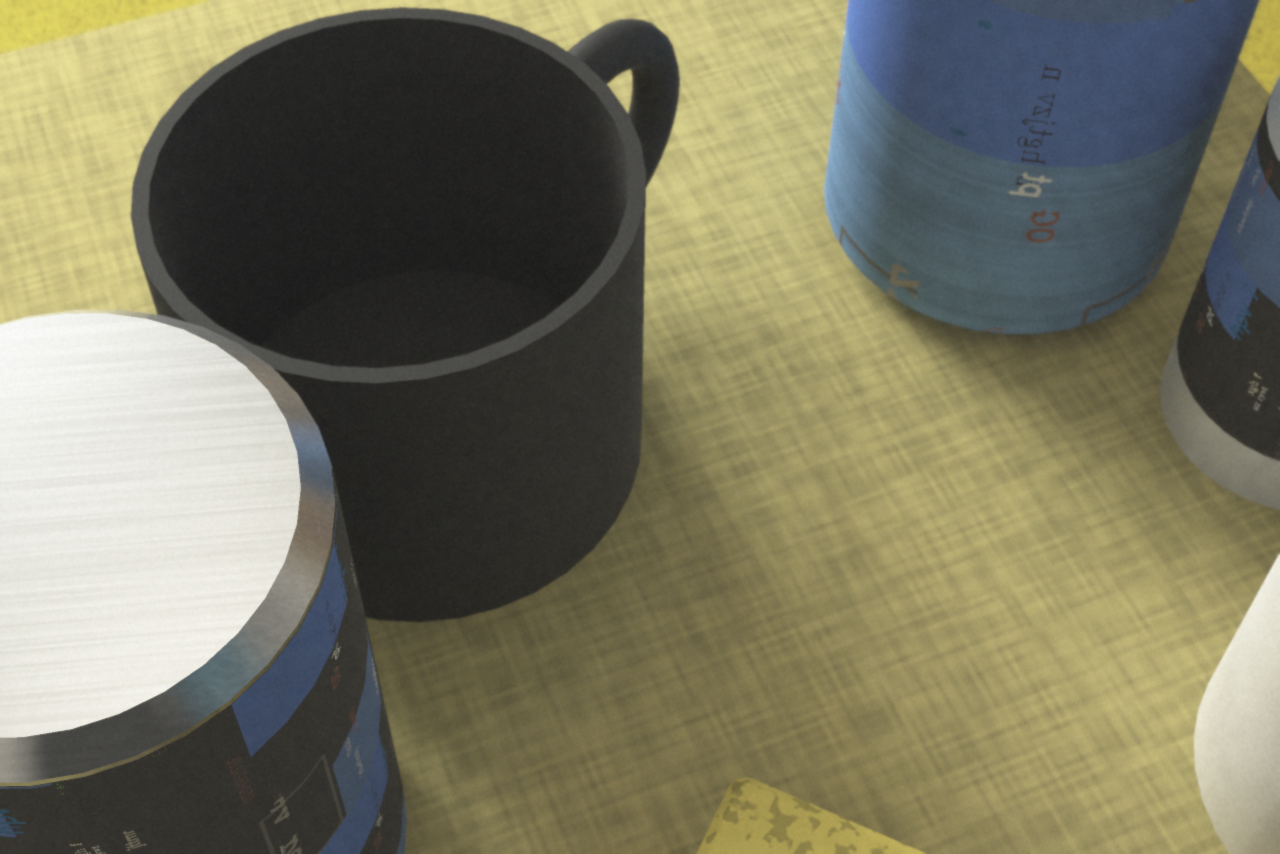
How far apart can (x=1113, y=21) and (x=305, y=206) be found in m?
0.163

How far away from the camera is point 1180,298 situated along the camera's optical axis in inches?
15.97

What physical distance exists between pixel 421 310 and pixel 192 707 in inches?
7.15

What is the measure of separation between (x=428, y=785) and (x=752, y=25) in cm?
21.6

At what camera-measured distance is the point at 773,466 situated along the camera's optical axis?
1.240 ft

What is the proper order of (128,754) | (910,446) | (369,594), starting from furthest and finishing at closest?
(910,446) > (369,594) > (128,754)

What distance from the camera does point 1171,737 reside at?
34.3 centimetres

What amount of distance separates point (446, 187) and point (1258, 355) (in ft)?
0.541

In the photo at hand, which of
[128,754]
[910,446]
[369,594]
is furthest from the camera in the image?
[910,446]

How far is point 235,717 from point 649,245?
0.205 m

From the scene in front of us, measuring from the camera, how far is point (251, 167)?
356mm

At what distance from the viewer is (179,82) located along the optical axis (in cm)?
44.3

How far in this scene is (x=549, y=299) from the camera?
1.307 feet

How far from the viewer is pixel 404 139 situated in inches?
14.57

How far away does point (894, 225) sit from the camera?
0.381 meters

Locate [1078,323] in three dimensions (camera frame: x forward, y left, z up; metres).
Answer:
(0.392, -0.094, 0.022)

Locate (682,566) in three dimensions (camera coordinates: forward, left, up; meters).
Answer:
(0.364, -0.008, -0.028)

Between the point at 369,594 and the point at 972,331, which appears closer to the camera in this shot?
the point at 369,594

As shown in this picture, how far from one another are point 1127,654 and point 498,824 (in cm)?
12.5

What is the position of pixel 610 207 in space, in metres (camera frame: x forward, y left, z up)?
(0.350, 0.006, 0.042)

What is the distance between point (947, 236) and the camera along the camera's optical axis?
0.373 m

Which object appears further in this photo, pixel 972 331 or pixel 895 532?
pixel 972 331
